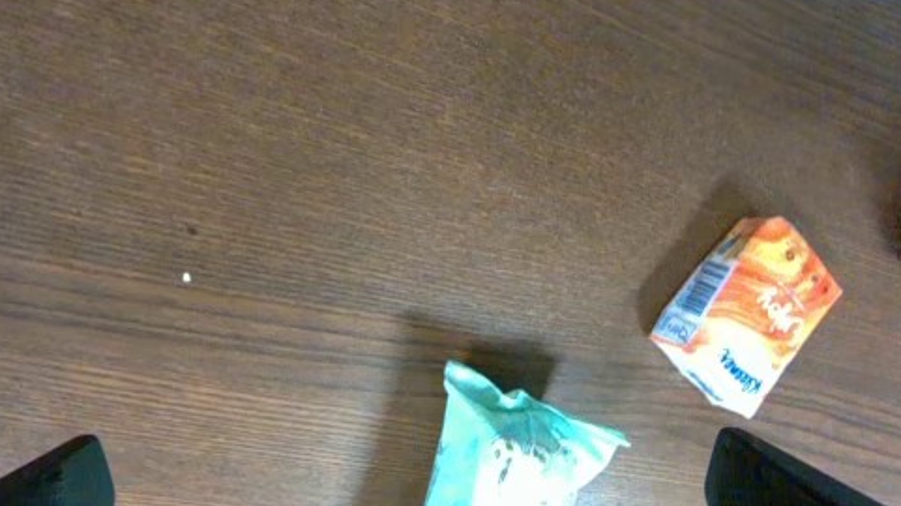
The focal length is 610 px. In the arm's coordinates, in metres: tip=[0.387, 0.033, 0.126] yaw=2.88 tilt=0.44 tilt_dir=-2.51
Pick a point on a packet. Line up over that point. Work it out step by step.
Packet: pixel (755, 298)
Where the gripper would land: (305, 300)
Error right in the image ~ 0.187 m
Error up in the image ~ -0.004 m
Image right, in the arm's axes = (cos(yaw), sin(yaw)) = (cos(2.88), sin(2.88)) = (-0.966, 0.259)
Image up, in the arm's axes = (-sin(yaw), cos(yaw)) = (-0.259, -0.966)
Move = error right * image right + error up * image up = 0.187 * (-0.966, 0.259) + (-0.004) * (-0.259, -0.966) = (-0.180, 0.052) m
Target = tip + move = (0.387, 0.033) + (-0.180, 0.052) = (0.207, 0.085) m
Length of the move = sqrt((-0.180)**2 + 0.052**2) = 0.187 m
Lined up before the move (within 0.02 m)? 0.187 >= 0.02, so no
